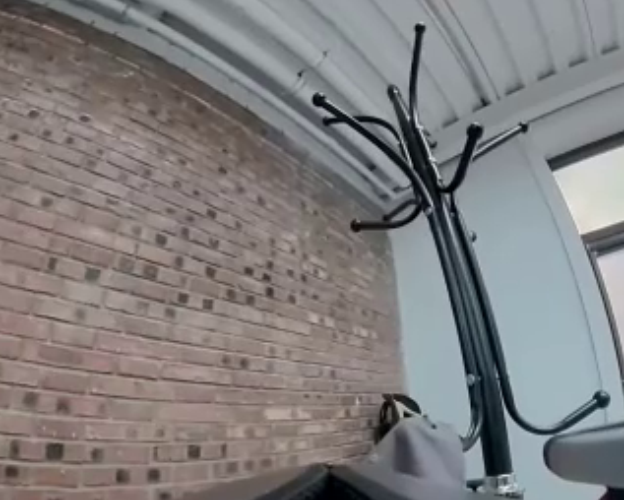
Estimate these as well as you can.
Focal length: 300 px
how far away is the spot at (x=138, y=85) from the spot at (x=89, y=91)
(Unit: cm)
~21.8 centimetres
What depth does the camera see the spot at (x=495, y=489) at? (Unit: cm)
~21.0 centimetres
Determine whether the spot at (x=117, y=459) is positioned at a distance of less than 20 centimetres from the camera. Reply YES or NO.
NO
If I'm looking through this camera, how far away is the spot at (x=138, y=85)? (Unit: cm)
~111.1 centimetres
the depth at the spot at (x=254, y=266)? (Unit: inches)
~46.3 inches
